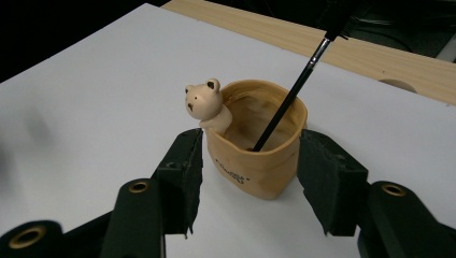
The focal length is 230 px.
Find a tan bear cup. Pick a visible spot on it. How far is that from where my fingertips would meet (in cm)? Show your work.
Where the fingertips would meet: at (245, 146), depth ≈ 11.2 cm
Tan bear cup: at (260, 171), depth ≈ 16.2 cm
Forward = object depth - fingertip depth = 16.2 - 11.2 = 5.0 cm
Right of the fingertips ≈ 1.4 cm
Down from the fingertips ≈ 2.1 cm
Distance = sqrt(forward^2 + right^2 + down^2) = sqrt(5.0^2 + 1.4^2 + 2.1^2) = 5.6 cm
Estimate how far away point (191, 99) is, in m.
0.156
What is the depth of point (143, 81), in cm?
35.5
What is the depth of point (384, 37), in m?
1.299
